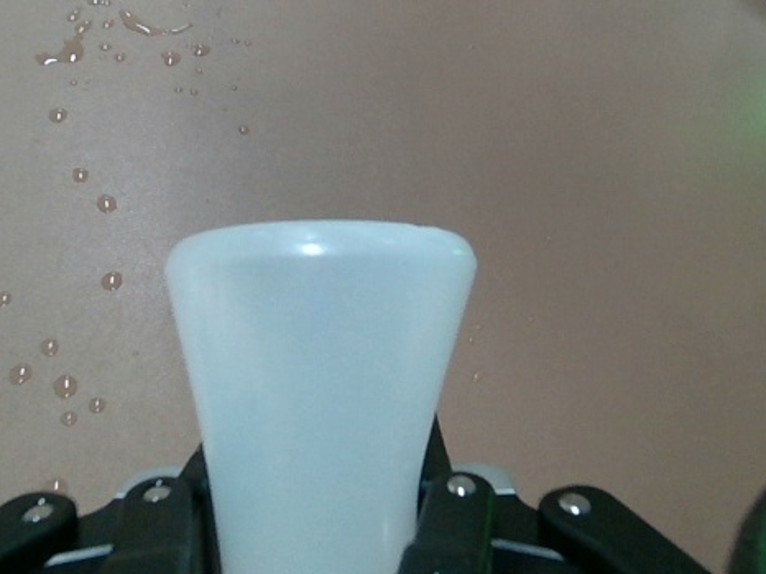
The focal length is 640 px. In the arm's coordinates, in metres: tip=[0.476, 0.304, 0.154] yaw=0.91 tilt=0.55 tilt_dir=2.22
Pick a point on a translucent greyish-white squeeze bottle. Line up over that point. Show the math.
Translucent greyish-white squeeze bottle: at (319, 395)
Going straight down, the gripper lands at: (328, 431)
Offset right in the image ≈ -0.006 m
Offset up in the image ≈ 0.004 m
Image right, in the arm's axes = (cos(yaw), sin(yaw)) = (cos(0.91), sin(0.91)) = (0.614, 0.790)
Image up, in the arm's axes = (-sin(yaw), cos(yaw)) = (-0.790, 0.614)
Move = offset right × image right + offset up × image up = -0.006 × (0.614, 0.790) + 0.004 × (-0.790, 0.614) = (-0.007, -0.002) m
New position = tip + move = (0.476, 0.304) + (-0.007, -0.002) = (0.469, 0.302) m
Length of the move = √((-0.007)² + (-0.002)²) = 0.007 m
Already lined up (within 0.02 m)? 0.007 < 0.02, so yes
